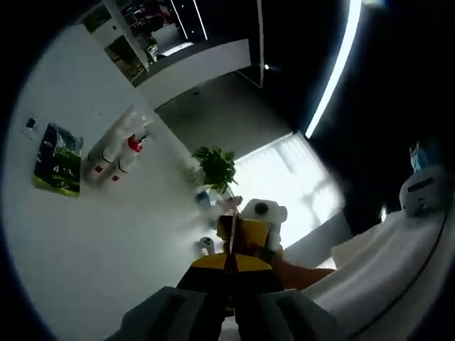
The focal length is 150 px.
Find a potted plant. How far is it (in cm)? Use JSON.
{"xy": [217, 163], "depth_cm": 107.7}
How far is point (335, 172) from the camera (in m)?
2.46
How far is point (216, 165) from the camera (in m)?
1.07
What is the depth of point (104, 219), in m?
0.22
